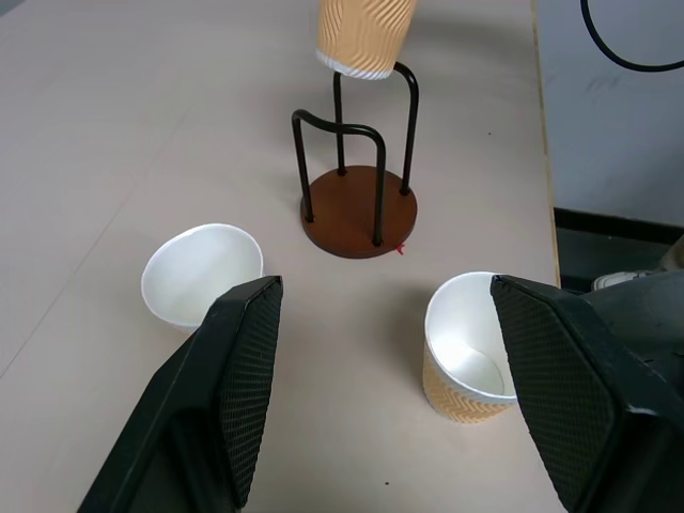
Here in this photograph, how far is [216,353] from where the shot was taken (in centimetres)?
6.7

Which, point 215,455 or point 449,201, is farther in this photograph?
point 449,201

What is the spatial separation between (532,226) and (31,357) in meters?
0.420

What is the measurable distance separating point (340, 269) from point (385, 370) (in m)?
0.092

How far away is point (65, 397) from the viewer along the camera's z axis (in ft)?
0.982

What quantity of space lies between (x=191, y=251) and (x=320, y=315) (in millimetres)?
107

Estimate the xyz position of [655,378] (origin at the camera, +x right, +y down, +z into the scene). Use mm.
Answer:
(45, 17, 60)

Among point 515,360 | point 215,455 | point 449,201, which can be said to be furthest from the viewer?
point 449,201

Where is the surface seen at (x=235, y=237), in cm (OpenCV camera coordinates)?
(-7.0, -1.4, 27.7)

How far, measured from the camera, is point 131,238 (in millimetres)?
380

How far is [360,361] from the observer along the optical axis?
1.007 feet

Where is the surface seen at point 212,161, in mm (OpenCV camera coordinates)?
(-133, -99, 433)

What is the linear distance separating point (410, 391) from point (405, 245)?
12.5 cm

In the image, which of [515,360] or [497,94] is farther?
[497,94]

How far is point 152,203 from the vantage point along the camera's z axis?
1.324 feet

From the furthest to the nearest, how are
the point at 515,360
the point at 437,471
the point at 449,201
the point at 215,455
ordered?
1. the point at 449,201
2. the point at 437,471
3. the point at 515,360
4. the point at 215,455

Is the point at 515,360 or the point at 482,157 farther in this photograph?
the point at 482,157

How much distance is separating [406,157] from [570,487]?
320 mm

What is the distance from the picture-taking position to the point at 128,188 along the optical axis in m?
0.416

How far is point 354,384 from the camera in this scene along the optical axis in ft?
0.978

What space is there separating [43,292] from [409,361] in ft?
1.004

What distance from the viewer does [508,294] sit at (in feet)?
0.318

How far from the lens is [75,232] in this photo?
15.25 inches
